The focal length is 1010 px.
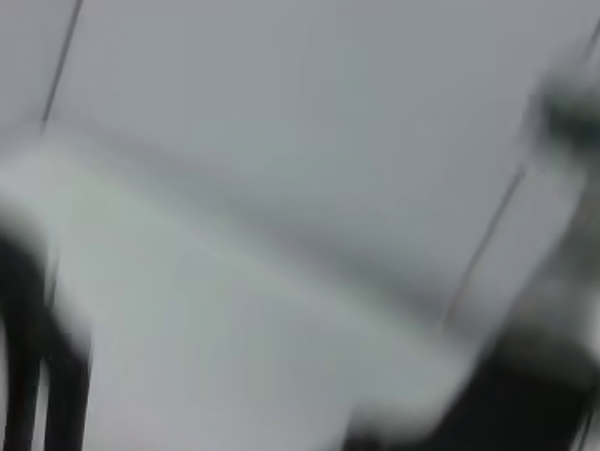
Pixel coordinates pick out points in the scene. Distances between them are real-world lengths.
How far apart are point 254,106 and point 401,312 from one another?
8.14 inches

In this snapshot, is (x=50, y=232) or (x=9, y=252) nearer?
(x=9, y=252)

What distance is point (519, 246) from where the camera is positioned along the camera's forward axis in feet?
2.701

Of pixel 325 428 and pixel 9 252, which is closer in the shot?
pixel 9 252

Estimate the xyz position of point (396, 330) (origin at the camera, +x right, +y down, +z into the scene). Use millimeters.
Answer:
(76, 83, 805)

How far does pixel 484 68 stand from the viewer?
773mm

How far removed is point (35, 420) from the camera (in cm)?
46.9

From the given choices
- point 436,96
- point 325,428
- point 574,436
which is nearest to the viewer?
point 574,436

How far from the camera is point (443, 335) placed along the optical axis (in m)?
0.830

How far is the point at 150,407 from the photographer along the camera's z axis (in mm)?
608

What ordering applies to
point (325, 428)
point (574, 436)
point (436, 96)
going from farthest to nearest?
point (436, 96)
point (325, 428)
point (574, 436)

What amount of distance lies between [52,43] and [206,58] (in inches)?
4.96

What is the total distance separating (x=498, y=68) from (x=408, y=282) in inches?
7.65

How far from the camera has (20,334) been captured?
1.478 feet

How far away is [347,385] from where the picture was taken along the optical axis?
0.714 meters

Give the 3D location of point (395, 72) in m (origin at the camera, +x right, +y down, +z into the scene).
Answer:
(0.073, -0.119, 0.786)

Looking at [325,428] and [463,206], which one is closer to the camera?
[325,428]

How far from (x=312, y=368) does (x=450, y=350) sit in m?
0.148

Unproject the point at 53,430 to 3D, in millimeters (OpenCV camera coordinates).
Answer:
(-113, 94, 459)

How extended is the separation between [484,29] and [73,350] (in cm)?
44.1

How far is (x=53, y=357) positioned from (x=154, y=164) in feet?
1.401

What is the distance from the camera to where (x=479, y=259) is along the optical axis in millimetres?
833

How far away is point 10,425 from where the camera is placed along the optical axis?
0.472m
